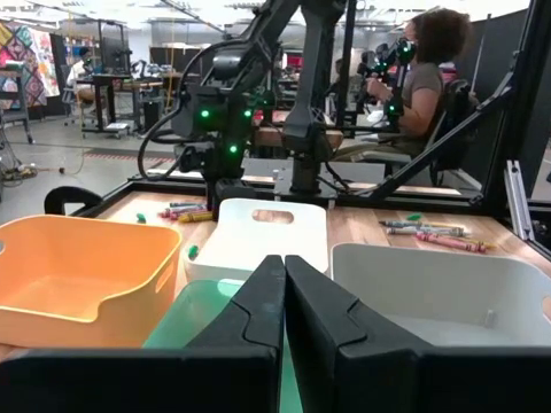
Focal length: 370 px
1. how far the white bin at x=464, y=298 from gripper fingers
Roughly 36.5 cm.
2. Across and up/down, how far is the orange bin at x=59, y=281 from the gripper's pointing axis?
Left by 24.3 cm / down by 17.9 cm.
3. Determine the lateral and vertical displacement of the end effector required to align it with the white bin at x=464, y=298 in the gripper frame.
Right by 21.6 cm / down by 16.8 cm.
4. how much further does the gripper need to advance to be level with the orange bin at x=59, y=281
Roughly 29.2 cm.
